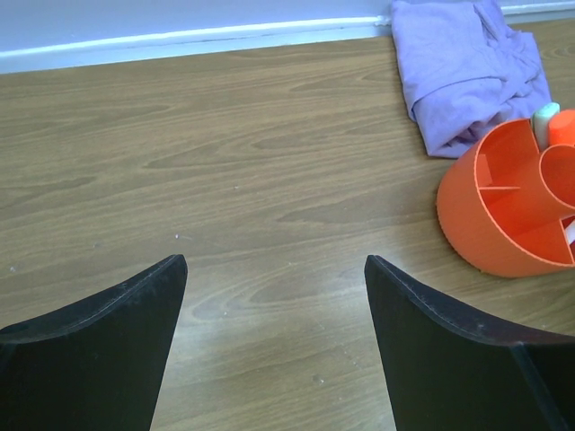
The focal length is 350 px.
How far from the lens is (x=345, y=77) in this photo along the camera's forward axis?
45.4 centimetres

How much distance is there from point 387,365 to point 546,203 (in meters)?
0.269

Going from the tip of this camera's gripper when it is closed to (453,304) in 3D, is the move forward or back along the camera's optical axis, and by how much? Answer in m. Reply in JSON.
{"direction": "back", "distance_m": 0.057}

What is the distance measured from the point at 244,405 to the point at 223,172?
0.237 metres

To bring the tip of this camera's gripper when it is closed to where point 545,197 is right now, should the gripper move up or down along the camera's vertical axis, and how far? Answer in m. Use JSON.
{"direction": "up", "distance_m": 0.037}

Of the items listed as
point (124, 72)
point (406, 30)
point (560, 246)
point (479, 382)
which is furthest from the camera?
point (406, 30)

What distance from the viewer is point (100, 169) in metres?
0.378

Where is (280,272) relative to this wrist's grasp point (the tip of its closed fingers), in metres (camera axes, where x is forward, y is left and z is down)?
(0.216, 0.003, 0.036)

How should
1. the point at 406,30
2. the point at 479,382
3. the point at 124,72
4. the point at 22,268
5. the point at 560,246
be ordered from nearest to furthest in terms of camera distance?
the point at 479,382 < the point at 560,246 < the point at 22,268 < the point at 124,72 < the point at 406,30

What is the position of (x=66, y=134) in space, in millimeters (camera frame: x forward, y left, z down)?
(386, 248, -95)

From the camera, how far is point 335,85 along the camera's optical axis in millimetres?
448

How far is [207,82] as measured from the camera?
428 mm

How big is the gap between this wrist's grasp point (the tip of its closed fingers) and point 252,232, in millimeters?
228

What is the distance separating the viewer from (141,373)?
107 mm

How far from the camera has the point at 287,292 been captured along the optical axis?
1.178 feet

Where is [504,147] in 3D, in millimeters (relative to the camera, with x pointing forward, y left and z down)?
(374, -230, -77)

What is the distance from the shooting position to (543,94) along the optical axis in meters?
0.464

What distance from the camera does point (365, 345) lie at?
352 millimetres

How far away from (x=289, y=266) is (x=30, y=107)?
0.340 meters

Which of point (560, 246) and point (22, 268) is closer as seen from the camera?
point (560, 246)

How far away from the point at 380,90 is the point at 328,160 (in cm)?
12.9

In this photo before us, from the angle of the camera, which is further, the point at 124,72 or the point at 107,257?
the point at 124,72

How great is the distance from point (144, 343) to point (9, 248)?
32.8 cm

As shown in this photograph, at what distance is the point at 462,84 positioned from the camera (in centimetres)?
40.8

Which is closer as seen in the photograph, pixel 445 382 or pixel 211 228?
pixel 445 382

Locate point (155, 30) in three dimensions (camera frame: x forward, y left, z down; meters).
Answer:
(0.440, 0.169, -0.240)

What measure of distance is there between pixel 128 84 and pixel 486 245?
42.8 centimetres
